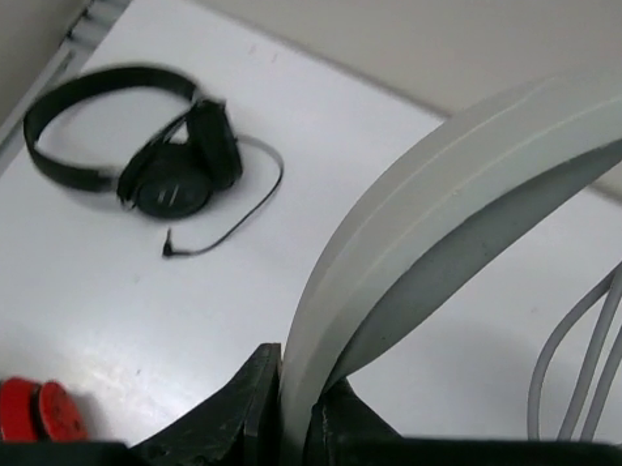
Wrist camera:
At the same distance, could all of the headphones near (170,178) be captured in a frame sized to just contain the earcup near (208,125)? Format: JSON -> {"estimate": "no"}
From a fixed spot the same distance from both, which of the earcup or the headphones would need less zoom to fill the frame? Format: JSON -> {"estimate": "the headphones"}
Someone sharing the camera's viewpoint is told to glance toward the headphones. With 12 o'clock straight ahead, should they glance nearer 9 o'clock or 3 o'clock? Format: JSON -> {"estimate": "9 o'clock"}
